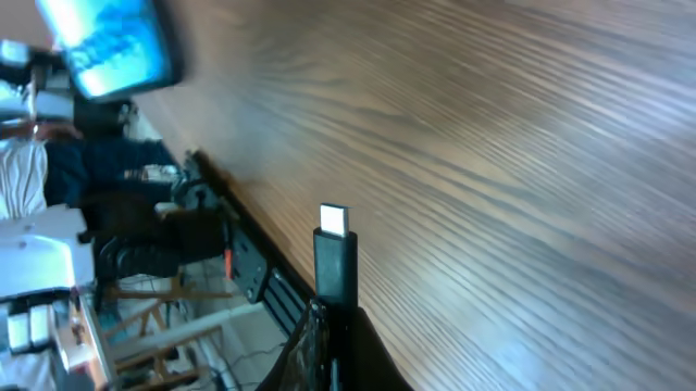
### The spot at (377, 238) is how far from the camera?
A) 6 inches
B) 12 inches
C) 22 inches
B) 12 inches

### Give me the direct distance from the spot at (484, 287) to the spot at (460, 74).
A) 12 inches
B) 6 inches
B) 6 inches

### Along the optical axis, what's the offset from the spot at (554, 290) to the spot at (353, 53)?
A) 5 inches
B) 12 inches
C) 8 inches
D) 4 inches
D) 4 inches

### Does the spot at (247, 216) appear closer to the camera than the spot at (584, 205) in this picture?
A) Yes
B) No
B) No

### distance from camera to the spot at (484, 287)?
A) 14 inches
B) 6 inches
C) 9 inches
C) 9 inches

